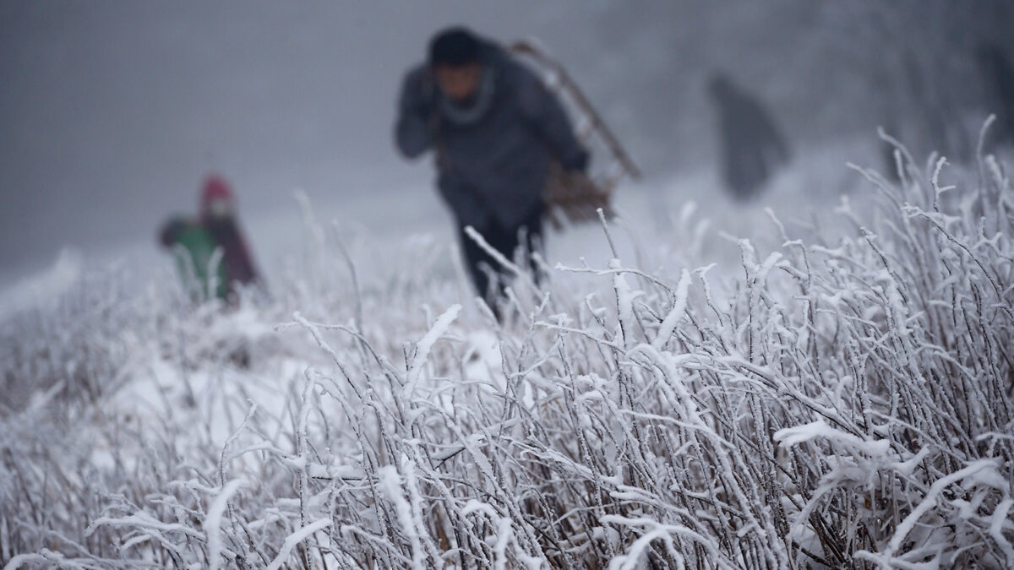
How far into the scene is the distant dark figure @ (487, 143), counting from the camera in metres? 3.57
